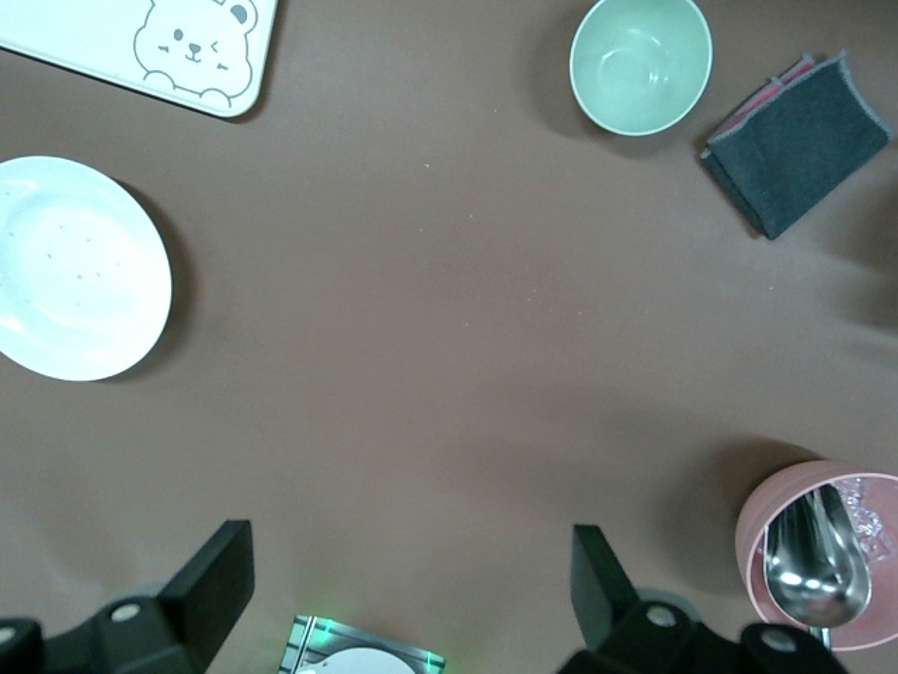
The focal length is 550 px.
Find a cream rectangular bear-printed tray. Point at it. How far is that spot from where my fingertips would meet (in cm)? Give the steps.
Where the fingertips would meet: at (416, 537), depth ≈ 16.4 cm
Cream rectangular bear-printed tray: at (188, 52), depth ≈ 51.7 cm
Ahead = object depth - fingertip depth = 51.7 - 16.4 = 35.3 cm
Right of the fingertips ≈ -24.3 cm
Down from the fingertips ≈ -33.5 cm
Distance = sqrt(ahead^2 + right^2 + down^2) = sqrt(35.3^2 + (-24.3)^2 + (-33.5)^2) = 54.4 cm
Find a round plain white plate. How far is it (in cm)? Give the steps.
Position in the image: (86, 274)
Edge pixels: (85, 166), (85, 379)
Size in the image = 379 - 166 = 213 px
Real size ≈ 21.9 cm
Distance from the camera = focal length * real size / size in the image = 550 * 21.9 / 213 = 56.5 cm
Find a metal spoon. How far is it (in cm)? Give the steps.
Position in the image: (815, 565)
Edge pixels: (770, 590), (862, 551)
Size in the image = sqrt((862 - 770)^2 + (590 - 551)^2) = 100 px
Real size ≈ 9.8 cm
Distance from the camera = focal length * real size / size in the image = 550 * 9.8 / 100 = 53.9 cm
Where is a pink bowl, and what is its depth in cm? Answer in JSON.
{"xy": [874, 628], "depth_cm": 56.5}
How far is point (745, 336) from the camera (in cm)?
56.7
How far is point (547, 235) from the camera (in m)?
0.550
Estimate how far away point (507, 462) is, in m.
0.612
